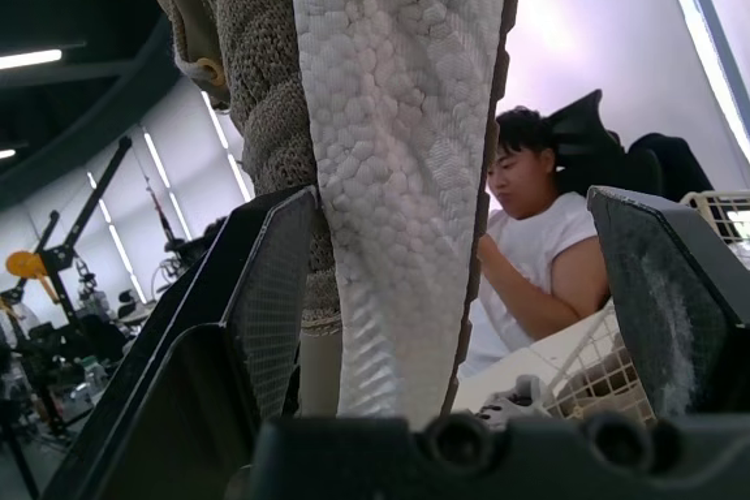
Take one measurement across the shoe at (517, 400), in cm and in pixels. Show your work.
True size ~ 7.0 cm
Endpoints: (479, 410), (545, 394)
Size in the image = sqrt((545 - 479)**2 + (410 - 394)**2) = 68 px
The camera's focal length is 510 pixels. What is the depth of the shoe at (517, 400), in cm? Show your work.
Depth = focal length * true size / size in the image = 510 * 7.0 / 68 = 52.5 cm
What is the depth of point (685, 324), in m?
0.069
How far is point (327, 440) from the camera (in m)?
0.050
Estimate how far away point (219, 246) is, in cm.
7.3
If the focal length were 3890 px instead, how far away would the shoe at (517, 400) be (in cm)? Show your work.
Depth = focal length * true size / size in the image = 3890 * 7.0 / 68 = 400.4 cm
